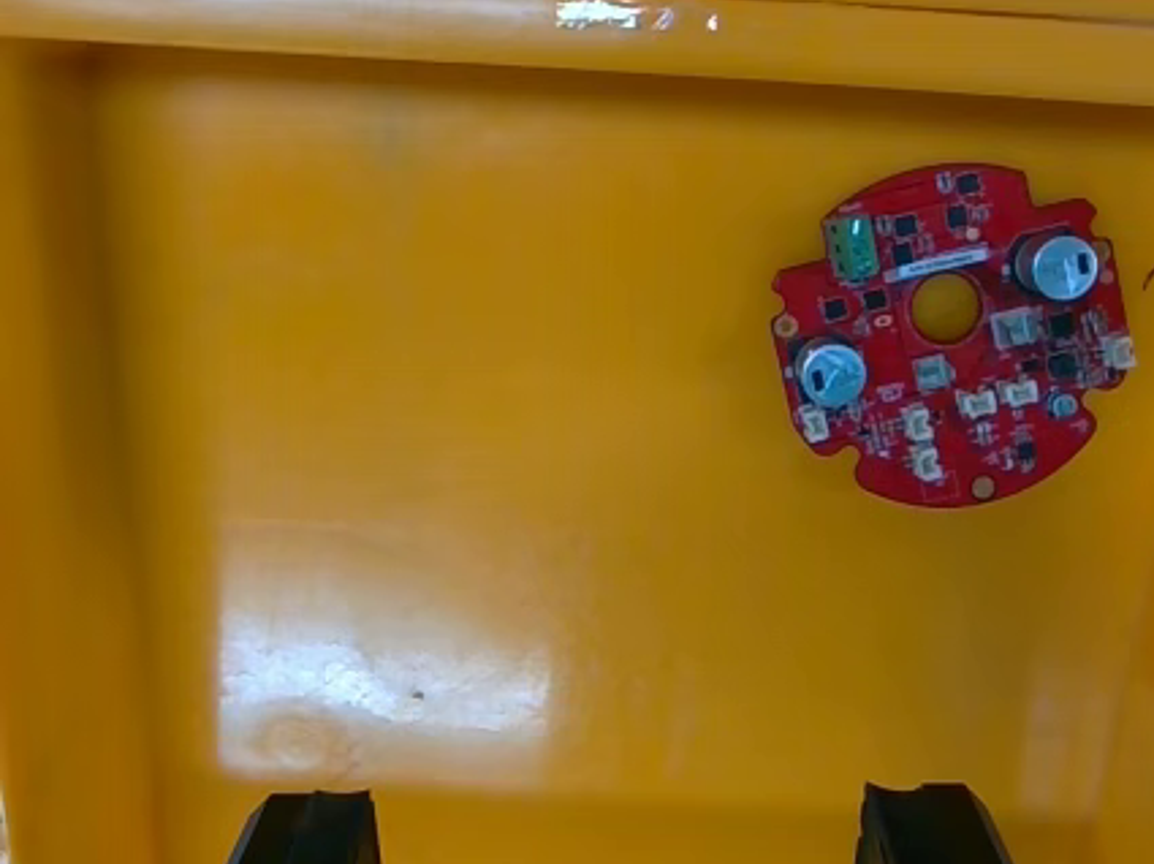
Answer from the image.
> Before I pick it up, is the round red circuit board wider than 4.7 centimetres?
yes
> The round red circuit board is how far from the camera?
around 28.3 centimetres
